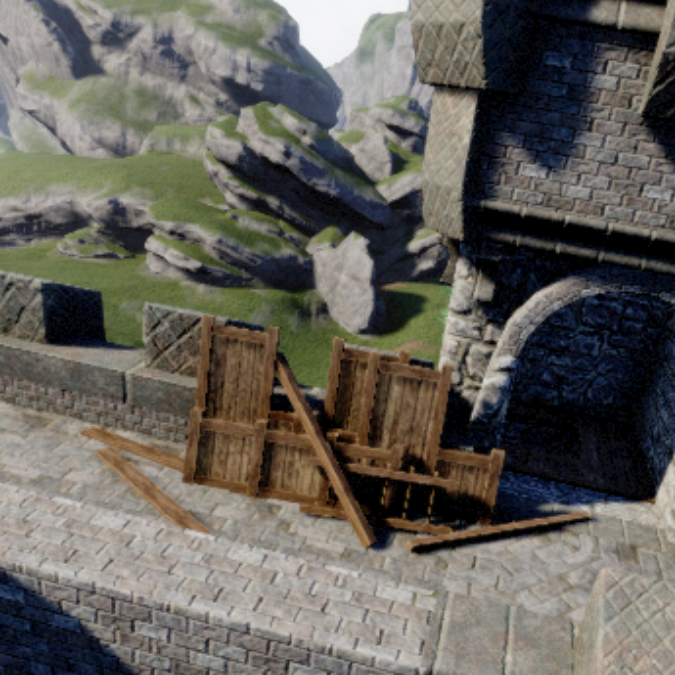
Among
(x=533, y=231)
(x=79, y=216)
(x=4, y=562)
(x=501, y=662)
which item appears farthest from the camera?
(x=79, y=216)

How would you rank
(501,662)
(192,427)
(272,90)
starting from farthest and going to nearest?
(272,90), (192,427), (501,662)

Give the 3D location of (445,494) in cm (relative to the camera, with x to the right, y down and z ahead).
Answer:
(158, 229, 879)

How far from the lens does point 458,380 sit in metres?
9.18

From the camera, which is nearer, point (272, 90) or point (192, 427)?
point (192, 427)

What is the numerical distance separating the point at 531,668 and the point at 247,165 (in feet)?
204

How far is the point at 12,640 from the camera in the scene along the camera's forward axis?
21.2 feet

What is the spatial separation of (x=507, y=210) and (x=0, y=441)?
7.96 metres

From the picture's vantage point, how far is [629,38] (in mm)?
6882

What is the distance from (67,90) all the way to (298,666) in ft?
299

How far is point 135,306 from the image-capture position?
54.7 m

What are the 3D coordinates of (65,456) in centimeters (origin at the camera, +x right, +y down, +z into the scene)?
(-389, 179, 962)

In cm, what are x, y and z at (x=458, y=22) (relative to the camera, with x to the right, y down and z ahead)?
(138, -343, 712)

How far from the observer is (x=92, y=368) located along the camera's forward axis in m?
10.2

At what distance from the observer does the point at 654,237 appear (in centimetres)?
729

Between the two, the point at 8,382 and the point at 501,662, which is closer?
the point at 501,662

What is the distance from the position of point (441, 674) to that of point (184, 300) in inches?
2125

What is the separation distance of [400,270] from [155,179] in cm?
2655

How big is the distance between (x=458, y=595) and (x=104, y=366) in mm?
6689

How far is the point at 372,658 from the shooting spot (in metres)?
5.20

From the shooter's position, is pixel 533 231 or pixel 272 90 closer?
pixel 533 231

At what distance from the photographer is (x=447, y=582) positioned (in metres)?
7.53

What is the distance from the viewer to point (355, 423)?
9089mm
